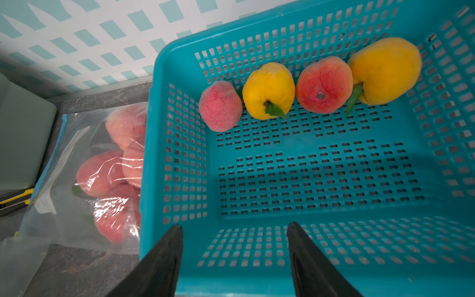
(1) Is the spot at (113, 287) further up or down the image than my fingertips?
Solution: Down.
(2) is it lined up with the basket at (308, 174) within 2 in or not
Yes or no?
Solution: No.
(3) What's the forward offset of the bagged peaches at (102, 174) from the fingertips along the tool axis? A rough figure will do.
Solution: Roughly 6 in.
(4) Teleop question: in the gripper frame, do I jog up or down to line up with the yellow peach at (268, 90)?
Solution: Up.
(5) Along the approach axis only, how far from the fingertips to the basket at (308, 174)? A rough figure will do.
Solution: Roughly 5 in.
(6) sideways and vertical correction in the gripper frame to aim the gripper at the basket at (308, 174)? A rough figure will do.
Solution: 4 in to the right and 2 in down.
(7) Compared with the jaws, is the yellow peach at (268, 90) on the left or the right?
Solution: Right.
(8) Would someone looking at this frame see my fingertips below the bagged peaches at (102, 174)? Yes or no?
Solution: Yes.
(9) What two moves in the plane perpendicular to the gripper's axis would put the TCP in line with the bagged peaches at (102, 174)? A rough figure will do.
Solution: 8 in to the left and 3 in down.
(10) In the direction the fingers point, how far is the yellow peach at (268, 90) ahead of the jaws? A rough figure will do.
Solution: Roughly 6 in.
